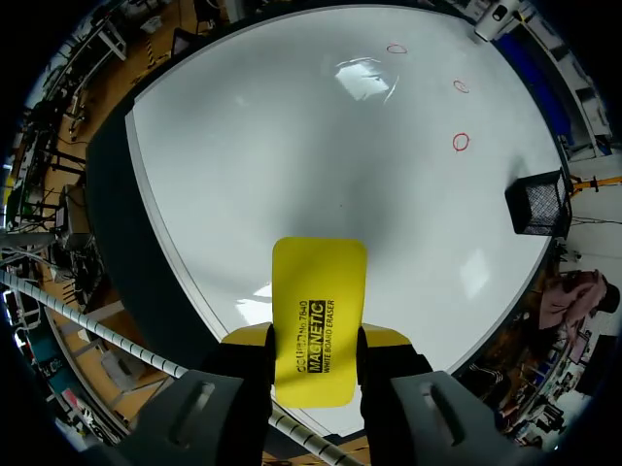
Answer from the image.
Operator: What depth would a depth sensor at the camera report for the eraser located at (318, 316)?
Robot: 3.6 in.
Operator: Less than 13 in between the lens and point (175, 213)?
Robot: Yep.
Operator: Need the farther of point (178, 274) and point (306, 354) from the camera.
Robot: Point (178, 274).
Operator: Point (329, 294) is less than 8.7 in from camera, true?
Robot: Yep.
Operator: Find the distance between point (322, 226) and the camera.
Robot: 7.1 in.
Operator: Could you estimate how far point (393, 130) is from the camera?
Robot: 7.2 in.
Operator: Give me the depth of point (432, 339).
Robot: 7.6 in.
